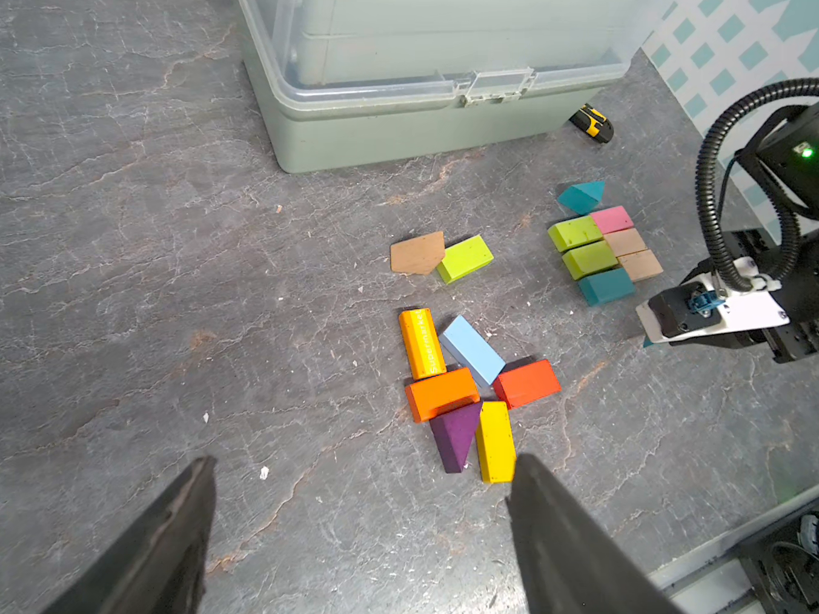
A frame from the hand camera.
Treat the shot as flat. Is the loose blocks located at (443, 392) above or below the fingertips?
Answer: Above
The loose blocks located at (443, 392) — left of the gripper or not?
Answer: No
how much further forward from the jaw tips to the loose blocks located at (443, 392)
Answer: ~20.3 cm
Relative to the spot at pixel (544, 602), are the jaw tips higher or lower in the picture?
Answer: Higher
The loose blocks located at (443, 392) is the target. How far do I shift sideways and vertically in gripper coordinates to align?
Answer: Right by 7.1 cm; down by 16.8 cm
